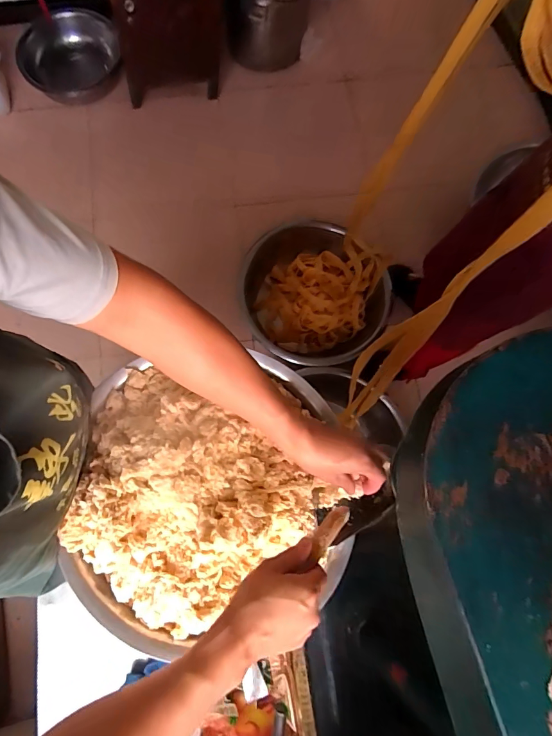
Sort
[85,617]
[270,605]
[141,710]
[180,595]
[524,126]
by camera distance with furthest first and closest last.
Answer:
[524,126] → [85,617] → [180,595] → [270,605] → [141,710]

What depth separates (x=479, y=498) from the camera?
0.34m

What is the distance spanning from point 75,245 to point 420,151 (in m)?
2.12

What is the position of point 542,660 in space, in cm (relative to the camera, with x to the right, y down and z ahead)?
(18.4, 21.1, 31.8)

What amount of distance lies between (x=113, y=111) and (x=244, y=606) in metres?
1.95

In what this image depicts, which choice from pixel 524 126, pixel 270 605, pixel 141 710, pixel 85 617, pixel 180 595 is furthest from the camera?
pixel 524 126

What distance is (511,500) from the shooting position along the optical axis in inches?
13.59

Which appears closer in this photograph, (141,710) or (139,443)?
(141,710)

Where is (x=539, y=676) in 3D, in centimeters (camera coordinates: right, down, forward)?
(18.1, 22.0, 31.5)

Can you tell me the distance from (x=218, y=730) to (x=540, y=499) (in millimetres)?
814

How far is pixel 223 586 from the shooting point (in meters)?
0.56

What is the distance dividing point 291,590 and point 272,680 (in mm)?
603

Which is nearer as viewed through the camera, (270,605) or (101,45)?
(270,605)

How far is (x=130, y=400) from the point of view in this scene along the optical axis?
1.969 feet

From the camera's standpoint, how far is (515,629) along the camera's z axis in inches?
12.65

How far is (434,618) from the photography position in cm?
36.1

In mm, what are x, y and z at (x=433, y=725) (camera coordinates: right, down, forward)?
(214, 516, 610)

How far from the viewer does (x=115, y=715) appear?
0.32m

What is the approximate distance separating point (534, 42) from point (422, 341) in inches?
19.69

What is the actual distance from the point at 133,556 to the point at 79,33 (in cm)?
215.0

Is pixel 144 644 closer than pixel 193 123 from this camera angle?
Yes

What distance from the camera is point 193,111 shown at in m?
1.72

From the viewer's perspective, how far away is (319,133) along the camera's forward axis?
1.78m
